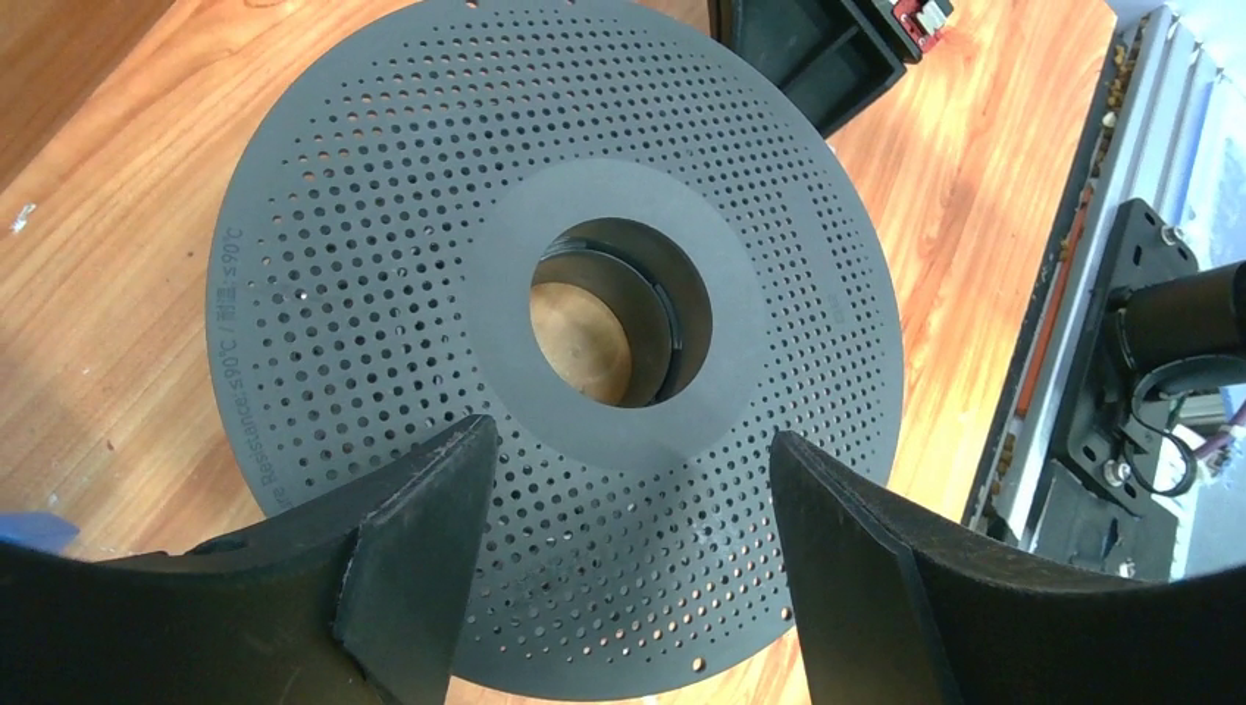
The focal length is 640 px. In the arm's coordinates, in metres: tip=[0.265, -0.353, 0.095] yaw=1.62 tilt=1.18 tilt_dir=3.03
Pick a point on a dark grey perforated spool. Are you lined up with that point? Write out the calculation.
Dark grey perforated spool: pixel (500, 121)
Where the gripper would land if lowered vertically: (606, 447)
Offset right in the picture ≈ -0.035 m
Offset up in the picture ≈ 0.088 m
Picture right, in the arm's axes = (cos(yaw), sin(yaw)) = (cos(1.62), sin(1.62)) = (-0.049, 0.999)
Picture up, in the arm's axes = (-sin(yaw), cos(yaw)) = (-0.999, -0.049)
Move = offset right * picture right + offset up * picture up = -0.035 * (-0.049, 0.999) + 0.088 * (-0.999, -0.049) = (-0.086, -0.039) m
Goal = tip + move = (0.265, -0.353) + (-0.086, -0.039) = (0.179, -0.392) m
Distance to move = sqrt((-0.086)^2 + (-0.039)^2) = 0.094 m
Lined up (within 0.02 m)? 0.094 >= 0.02, so no
